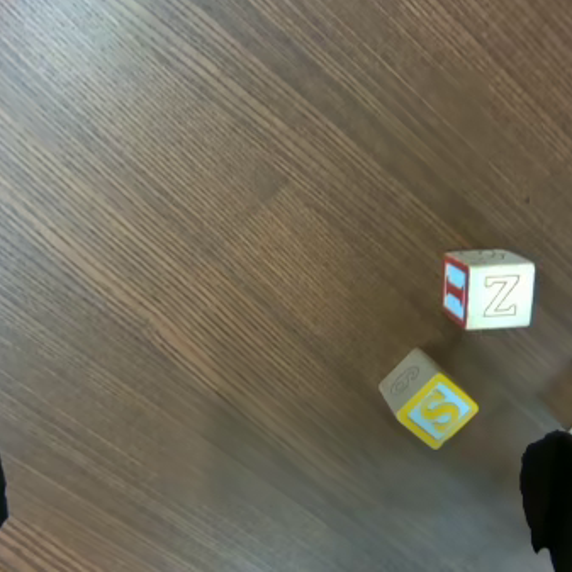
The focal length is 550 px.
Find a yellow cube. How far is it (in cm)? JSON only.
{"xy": [431, 404], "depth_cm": 25.3}
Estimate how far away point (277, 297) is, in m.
0.267
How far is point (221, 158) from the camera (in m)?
0.250
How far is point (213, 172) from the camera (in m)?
0.251
